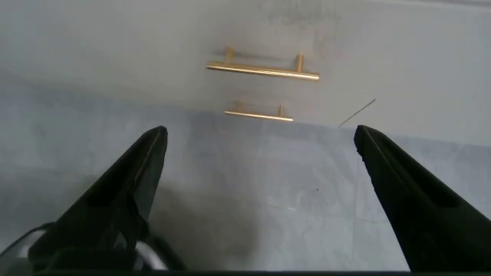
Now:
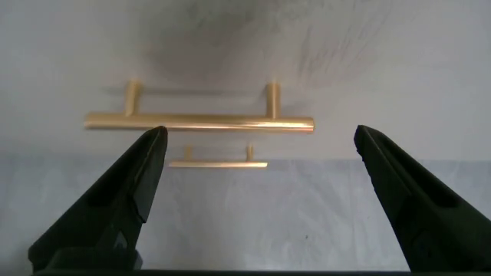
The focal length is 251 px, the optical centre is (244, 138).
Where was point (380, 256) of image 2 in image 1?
[376, 214]
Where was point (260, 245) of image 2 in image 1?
[280, 190]
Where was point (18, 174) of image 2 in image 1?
[111, 114]
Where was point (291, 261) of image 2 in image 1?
[303, 206]
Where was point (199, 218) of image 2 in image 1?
[235, 163]
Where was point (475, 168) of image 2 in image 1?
[471, 153]
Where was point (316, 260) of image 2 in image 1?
[323, 208]
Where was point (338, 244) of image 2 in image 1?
[342, 199]
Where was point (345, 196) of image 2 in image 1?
[353, 161]
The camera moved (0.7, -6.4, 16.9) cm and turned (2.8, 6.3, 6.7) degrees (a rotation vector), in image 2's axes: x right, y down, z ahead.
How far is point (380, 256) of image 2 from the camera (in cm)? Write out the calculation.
In image 1: (376, 214)
Lens distortion: small
With the camera's turn undone = (376, 214) rotated by (-2.8, -6.3, -6.7) degrees = (352, 209)
Disparity in y = 209 - 256 = -47 px
Pixels from centre = 209 - 138 = 71 px
Depth = (focal length * move down - pixels from centre * move ahead) / disparity = (251 * (-6.4) - 71 * 16.9) / (-47) = (-1606.4 - 1199.9) / (-47) = -2806.3 / (-47) = 59.7 cm
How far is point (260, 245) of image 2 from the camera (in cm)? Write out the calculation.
In image 1: (280, 190)
Lens distortion: small
With the camera's turn undone = (280, 190) rotated by (-2.8, -6.3, -6.7) degrees = (259, 199)
Disparity in y = 199 - 245 = -46 px
Pixels from centre = 199 - 138 = 61 px
Depth = (focal length * move down - pixels from centre * move ahead) / disparity = (251 * (-6.4) - 61 * 16.9) / (-46) = (-1606.4 - 1030.9) / (-46) = -2637.3 / (-46) = 57.3 cm
